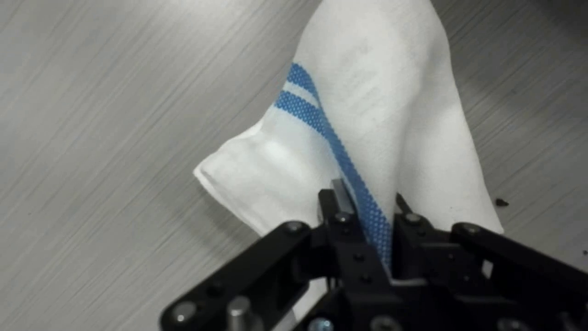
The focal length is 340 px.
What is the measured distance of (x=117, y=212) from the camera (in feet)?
0.735

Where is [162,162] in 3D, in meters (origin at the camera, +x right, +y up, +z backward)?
(-0.084, 0.003, -0.213)

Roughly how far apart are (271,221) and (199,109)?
8.0 cm

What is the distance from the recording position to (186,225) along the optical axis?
0.725 feet

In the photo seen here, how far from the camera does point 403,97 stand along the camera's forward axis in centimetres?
14.5

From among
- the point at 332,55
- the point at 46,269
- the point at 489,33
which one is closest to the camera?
the point at 332,55

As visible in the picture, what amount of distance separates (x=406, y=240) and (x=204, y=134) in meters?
0.138

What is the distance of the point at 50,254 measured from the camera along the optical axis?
0.237m

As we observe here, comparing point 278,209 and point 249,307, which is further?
point 278,209

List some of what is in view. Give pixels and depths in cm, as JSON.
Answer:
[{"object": "counter", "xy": [115, 138], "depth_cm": 21.4}, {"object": "towel", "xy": [367, 82], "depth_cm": 14.7}]

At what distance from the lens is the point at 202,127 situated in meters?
0.206

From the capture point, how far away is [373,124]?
0.475ft

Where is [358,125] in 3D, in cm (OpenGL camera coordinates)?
(2.8, 1.8, -14.7)

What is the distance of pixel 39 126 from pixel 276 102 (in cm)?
15.9

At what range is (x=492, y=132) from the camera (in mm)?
187

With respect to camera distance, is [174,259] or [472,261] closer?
[472,261]

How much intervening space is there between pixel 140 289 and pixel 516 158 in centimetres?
25.3

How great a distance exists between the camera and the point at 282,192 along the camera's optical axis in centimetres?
18.7
